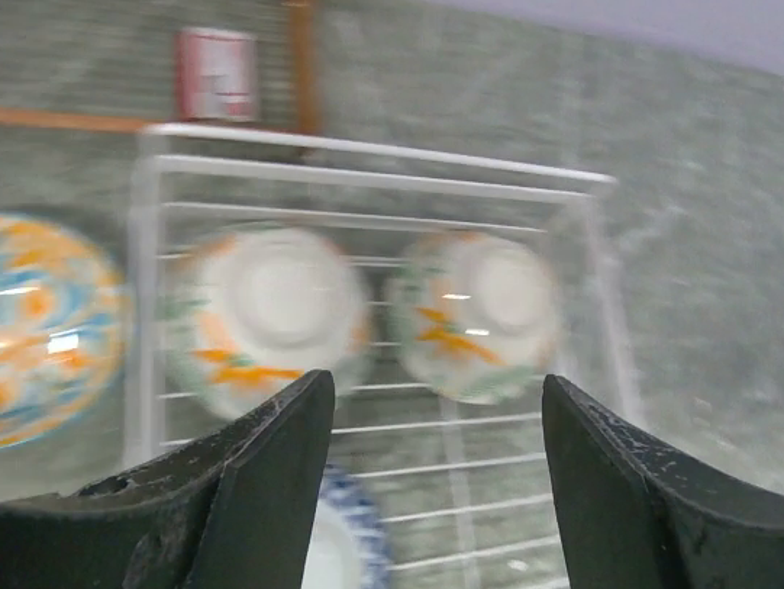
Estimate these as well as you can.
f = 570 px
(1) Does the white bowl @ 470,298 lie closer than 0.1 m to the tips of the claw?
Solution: no
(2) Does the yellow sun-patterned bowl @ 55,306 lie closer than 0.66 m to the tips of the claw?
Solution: yes
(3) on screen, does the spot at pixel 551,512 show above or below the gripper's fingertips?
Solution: below
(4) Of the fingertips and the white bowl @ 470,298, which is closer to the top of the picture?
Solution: the white bowl @ 470,298
